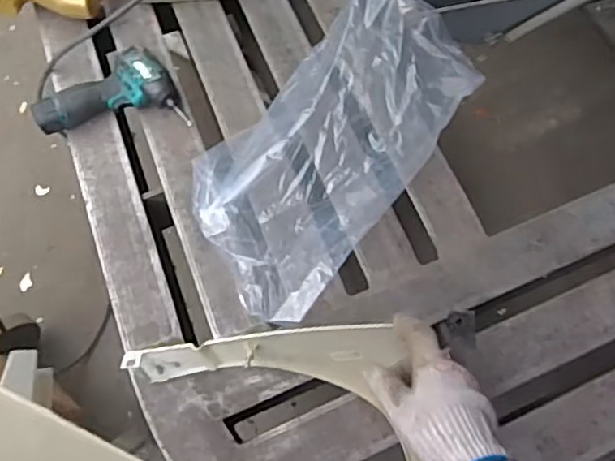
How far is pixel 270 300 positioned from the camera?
864 millimetres

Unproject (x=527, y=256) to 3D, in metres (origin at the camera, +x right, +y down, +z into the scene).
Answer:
(0.321, 0.037, 0.898)

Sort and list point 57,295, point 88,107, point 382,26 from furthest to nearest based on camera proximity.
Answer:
point 57,295 → point 88,107 → point 382,26

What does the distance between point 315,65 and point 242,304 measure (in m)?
0.376

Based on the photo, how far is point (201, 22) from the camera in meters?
1.047

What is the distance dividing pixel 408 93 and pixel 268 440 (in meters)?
0.508

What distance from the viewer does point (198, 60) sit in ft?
3.372

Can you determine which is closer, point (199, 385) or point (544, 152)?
point (199, 385)

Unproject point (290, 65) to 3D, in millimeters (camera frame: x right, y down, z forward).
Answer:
(-28, -277, 1008)

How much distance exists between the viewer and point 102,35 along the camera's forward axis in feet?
3.419

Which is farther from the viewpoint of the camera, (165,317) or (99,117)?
(99,117)

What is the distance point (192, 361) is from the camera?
2.668ft

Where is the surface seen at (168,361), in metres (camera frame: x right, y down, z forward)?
(-0.176, 0.163, 0.822)

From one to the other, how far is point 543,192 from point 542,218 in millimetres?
760

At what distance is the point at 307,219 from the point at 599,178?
103.3 cm

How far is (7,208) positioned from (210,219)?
0.899 m

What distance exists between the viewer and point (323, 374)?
2.706ft

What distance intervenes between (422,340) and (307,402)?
0.496m

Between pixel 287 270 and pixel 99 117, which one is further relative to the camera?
pixel 99 117

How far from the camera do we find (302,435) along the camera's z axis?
829 mm

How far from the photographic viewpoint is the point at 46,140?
5.137 feet

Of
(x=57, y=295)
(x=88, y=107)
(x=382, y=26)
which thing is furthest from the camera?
(x=57, y=295)

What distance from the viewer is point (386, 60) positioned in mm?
864
